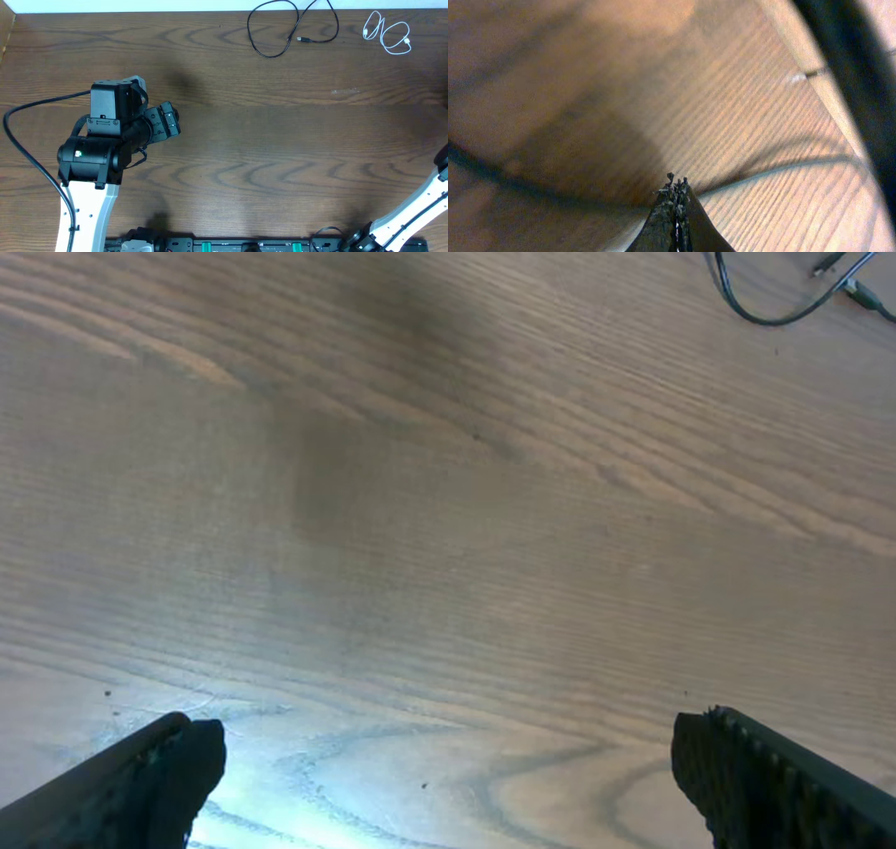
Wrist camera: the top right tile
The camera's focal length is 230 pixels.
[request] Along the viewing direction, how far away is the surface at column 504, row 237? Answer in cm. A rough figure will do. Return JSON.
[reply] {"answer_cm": 8}
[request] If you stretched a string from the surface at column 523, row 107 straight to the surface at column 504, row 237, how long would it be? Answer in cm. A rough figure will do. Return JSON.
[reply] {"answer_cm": 5}
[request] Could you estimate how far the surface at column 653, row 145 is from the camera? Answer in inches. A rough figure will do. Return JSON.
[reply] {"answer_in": 4}
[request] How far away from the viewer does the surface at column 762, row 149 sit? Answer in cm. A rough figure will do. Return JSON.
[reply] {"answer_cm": 14}
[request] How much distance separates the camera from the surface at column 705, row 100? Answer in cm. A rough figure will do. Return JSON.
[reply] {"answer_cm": 13}
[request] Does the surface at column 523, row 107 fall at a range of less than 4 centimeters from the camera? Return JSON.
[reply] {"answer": false}
